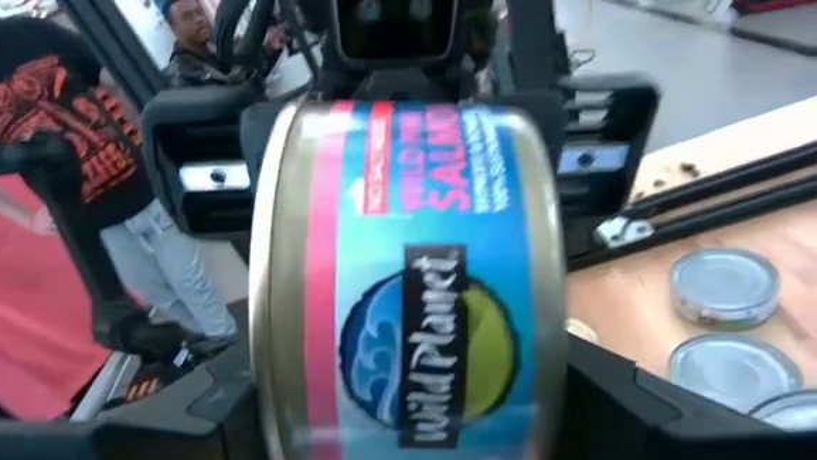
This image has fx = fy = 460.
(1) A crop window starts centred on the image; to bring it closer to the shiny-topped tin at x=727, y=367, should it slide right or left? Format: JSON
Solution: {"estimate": "right"}
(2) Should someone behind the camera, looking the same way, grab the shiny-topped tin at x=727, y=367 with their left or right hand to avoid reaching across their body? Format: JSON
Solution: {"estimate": "right"}
